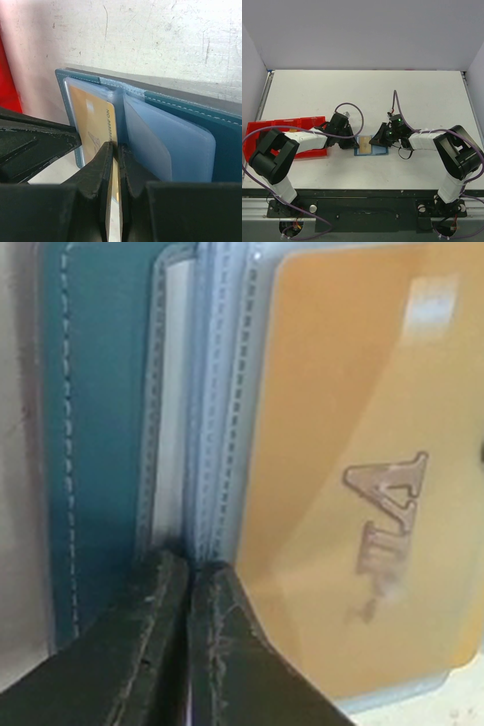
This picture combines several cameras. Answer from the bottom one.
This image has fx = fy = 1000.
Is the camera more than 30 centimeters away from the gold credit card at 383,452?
No.
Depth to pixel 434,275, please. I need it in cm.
Approx. 13.9 centimeters.
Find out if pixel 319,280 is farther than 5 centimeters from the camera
Yes.
